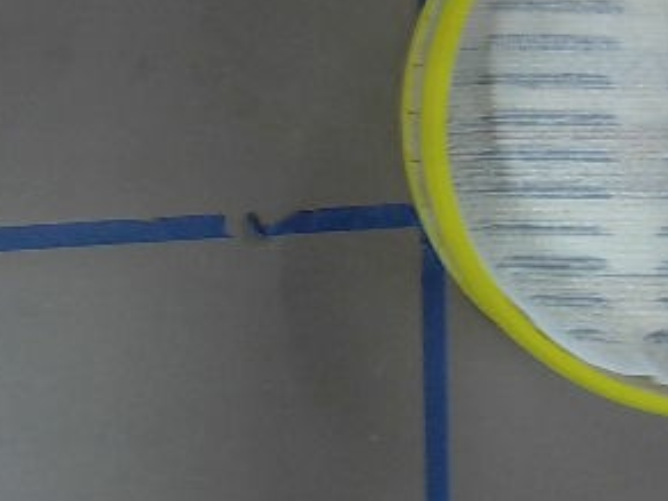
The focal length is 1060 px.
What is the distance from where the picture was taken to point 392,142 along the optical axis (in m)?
0.432

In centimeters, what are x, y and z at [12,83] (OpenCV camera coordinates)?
(-12.8, -6.7, 41.4)

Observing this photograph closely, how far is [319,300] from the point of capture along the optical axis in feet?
1.438

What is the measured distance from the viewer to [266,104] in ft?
1.390

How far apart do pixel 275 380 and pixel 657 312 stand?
0.155 meters

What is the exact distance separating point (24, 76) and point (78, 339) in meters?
0.109

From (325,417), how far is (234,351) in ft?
0.158

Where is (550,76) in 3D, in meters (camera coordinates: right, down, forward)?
(0.081, -0.066, 0.409)

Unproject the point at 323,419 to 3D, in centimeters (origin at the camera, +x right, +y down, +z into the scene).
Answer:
(-0.4, 7.1, 44.6)

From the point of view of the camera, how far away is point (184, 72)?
0.419 m

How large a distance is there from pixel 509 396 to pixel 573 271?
0.065 meters

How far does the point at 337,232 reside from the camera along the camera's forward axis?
43.5 cm

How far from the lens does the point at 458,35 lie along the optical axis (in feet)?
1.195

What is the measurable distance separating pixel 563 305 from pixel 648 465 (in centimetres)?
9.0

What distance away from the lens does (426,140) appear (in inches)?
14.73

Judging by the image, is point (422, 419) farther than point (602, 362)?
Yes

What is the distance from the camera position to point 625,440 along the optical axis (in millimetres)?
457

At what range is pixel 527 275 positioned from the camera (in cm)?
41.9

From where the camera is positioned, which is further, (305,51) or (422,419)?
(422,419)

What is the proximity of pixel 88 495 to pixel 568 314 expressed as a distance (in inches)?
8.37
